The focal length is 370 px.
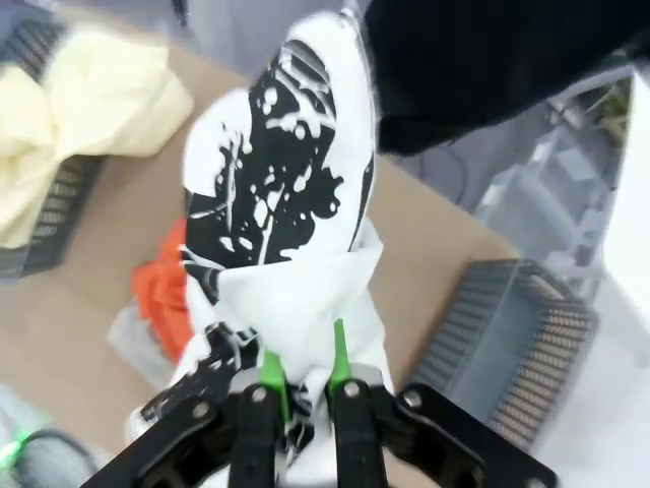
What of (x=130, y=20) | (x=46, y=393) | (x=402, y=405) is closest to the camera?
(x=402, y=405)

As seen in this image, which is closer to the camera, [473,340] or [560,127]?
[473,340]

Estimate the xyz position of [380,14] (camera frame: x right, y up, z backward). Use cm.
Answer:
(8.9, 38.3, -50.4)

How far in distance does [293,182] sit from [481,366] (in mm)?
556

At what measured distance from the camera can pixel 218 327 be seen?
0.164 metres

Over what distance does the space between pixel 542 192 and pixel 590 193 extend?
22.38 inches

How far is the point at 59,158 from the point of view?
31.2 cm

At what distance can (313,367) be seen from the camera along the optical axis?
114 mm

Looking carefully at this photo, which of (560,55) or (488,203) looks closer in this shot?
(560,55)

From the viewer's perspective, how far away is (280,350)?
0.114 meters

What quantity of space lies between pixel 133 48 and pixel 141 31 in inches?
7.23

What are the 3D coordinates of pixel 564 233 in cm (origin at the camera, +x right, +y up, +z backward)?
(115.2, 9.2, -151.9)

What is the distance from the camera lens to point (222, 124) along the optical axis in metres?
0.119

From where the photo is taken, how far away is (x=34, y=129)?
31.3 cm

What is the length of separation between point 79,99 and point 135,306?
26.9 cm

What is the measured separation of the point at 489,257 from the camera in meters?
0.549

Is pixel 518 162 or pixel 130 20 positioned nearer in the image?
pixel 130 20

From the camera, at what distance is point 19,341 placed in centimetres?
41.4

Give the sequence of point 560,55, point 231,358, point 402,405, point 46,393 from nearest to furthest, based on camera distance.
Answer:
point 402,405 < point 231,358 < point 560,55 < point 46,393

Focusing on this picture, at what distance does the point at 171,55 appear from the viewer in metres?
0.451

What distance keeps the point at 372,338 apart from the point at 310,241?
46 mm

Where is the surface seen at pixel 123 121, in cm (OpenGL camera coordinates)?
(-21.7, 14.0, -33.8)

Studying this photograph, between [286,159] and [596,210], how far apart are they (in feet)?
7.027
